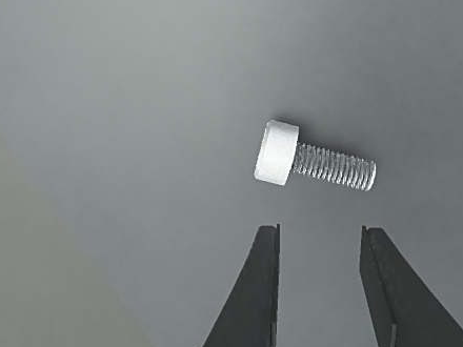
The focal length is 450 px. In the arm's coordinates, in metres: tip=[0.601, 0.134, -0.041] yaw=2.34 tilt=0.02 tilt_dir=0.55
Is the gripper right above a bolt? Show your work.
Bolt: pixel (307, 160)
Going straight down, the gripper lands at: (312, 173)
Offset right in the picture ≈ -0.002 m
Offset up in the picture ≈ 0.012 m
Picture right, in the arm's axes = (cos(yaw), sin(yaw)) = (cos(2.34), sin(2.34)) = (-0.696, 0.718)
Picture up, in the arm's axes = (-sin(yaw), cos(yaw)) = (-0.718, -0.696)
Move = offset right · picture right + offset up · picture up = -0.002 · (-0.696, 0.718) + 0.012 · (-0.718, -0.696) = (-0.007, -0.010) m
Target = tip + move = (0.601, 0.134) + (-0.007, -0.010) = (0.594, 0.124) m
Distance to move = √((-0.007)² + (-0.010)²) = 0.012 m
Lined up (within 0.02 m)? 0.012 < 0.02, so yes
